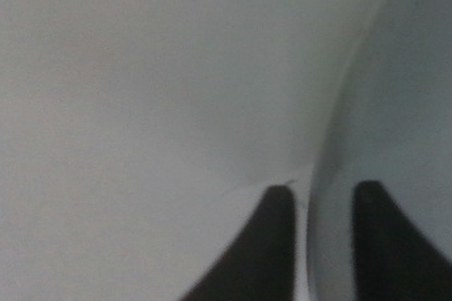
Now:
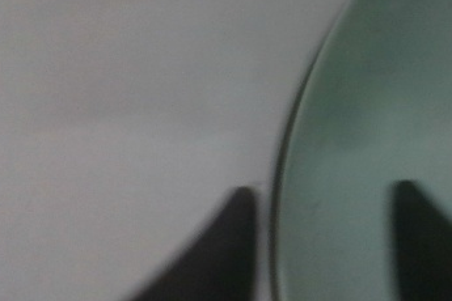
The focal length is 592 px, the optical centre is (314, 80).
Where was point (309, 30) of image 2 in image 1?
out of view
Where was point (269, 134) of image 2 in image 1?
[324, 90]
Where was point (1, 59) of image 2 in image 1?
out of view
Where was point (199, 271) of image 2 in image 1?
on the gripper
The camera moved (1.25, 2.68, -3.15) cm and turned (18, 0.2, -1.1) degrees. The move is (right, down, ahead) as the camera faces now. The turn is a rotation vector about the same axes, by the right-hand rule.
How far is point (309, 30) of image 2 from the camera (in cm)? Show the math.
Match in image 1: out of view, so can't triangulate
Depth by eye ≈ 15.3 cm
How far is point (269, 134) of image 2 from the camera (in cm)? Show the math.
Match in image 1: (324, 90)
Lens distortion: small
With the camera's turn undone = (324, 90) rotated by (-18, -0.2, 1.1) degrees = (320, 284)
Disparity in y = 284 - 134 = 150 px
Pixels from centre = 284 - 80 = 204 px
Depth = (focal length · move down - pixels from centre · move ahead) / disparity = (592 · 2.68 - 204 · (-3.15)) / 150 = (1586.56 - (-642.6)) / 150 = 2229.16 / 150 = 14.9 cm
